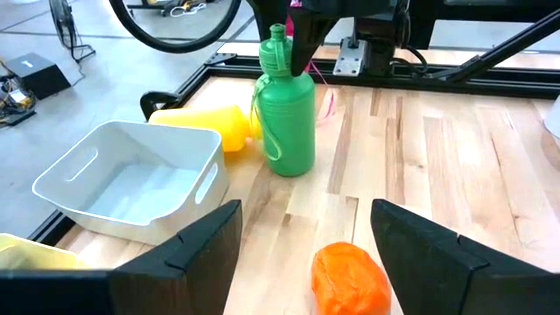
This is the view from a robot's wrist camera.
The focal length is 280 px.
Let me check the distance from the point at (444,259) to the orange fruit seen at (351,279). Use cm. 18.5
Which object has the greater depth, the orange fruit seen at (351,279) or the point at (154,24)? point at (154,24)
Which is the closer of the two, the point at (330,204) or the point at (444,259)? point at (444,259)
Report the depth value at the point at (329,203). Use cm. 36.5
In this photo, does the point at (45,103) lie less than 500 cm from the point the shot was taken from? Yes
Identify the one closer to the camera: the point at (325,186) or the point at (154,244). point at (154,244)
